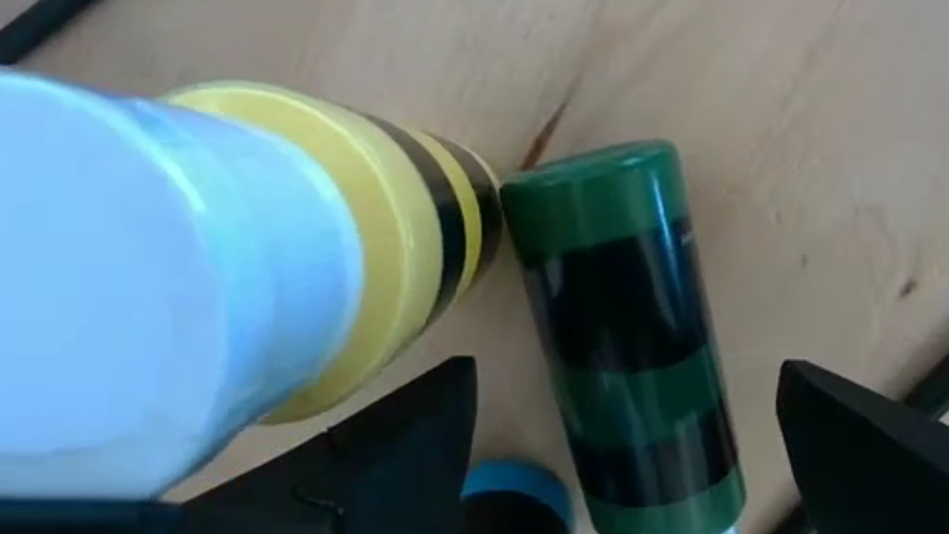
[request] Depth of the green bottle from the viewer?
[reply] Around 11 cm.
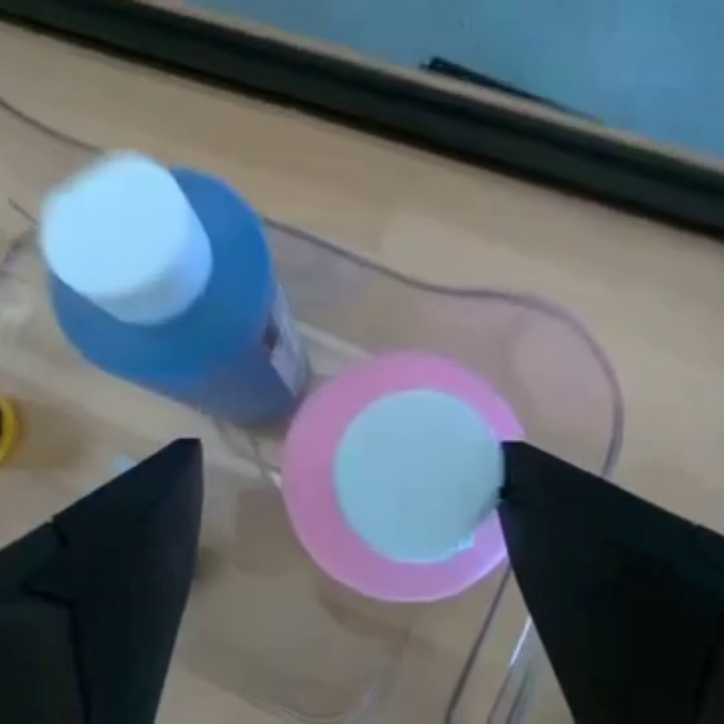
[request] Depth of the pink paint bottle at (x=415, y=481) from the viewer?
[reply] Around 10 cm.
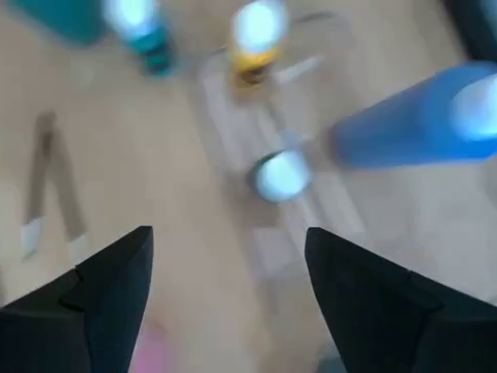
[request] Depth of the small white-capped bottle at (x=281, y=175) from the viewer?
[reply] Around 21 cm.
